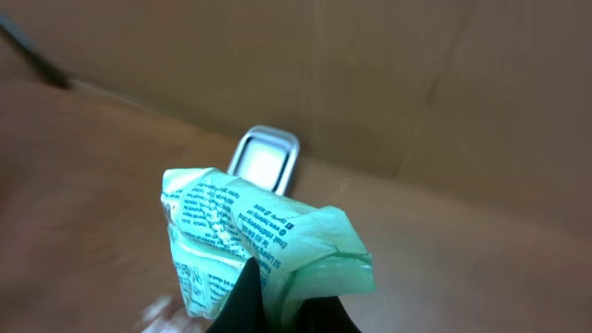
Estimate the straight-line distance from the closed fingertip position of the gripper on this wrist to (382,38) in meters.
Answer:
0.275

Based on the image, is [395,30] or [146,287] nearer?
[395,30]

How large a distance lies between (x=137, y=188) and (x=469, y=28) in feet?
1.682

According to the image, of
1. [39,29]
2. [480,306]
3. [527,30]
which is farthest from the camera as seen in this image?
[39,29]

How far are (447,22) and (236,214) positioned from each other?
0.267 metres

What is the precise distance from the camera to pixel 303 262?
0.074 metres

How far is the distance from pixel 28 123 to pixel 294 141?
565 millimetres

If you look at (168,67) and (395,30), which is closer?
(395,30)

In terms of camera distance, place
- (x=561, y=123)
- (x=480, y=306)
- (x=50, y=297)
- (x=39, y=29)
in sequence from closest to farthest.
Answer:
(x=561, y=123) < (x=480, y=306) < (x=50, y=297) < (x=39, y=29)

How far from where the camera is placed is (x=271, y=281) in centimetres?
7.4

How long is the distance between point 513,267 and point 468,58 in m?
0.309

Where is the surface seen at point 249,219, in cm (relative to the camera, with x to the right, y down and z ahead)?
(-1.4, 1.7, 9.5)

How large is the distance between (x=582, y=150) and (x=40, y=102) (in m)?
0.911

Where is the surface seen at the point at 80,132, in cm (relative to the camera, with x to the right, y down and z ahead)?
(-41.7, -6.4, 58.1)

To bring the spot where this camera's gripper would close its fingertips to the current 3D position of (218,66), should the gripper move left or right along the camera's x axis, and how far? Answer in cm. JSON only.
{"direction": "left", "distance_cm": 10.6}

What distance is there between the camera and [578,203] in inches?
15.06

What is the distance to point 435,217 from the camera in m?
0.455

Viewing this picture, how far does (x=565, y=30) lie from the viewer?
236 millimetres

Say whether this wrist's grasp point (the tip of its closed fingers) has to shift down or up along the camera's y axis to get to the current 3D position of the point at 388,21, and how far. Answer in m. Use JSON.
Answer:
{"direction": "up", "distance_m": 0.171}

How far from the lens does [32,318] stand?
0.406 meters

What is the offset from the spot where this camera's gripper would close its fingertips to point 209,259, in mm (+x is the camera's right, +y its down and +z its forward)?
(-32, 2, 22)

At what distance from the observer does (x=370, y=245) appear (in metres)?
0.438

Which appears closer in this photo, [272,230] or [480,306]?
[272,230]

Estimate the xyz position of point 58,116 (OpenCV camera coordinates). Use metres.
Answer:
(-0.480, -0.101, 0.609)

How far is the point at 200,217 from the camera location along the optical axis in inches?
4.60

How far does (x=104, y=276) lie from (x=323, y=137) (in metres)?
0.382

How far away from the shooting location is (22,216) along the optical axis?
1.605 ft
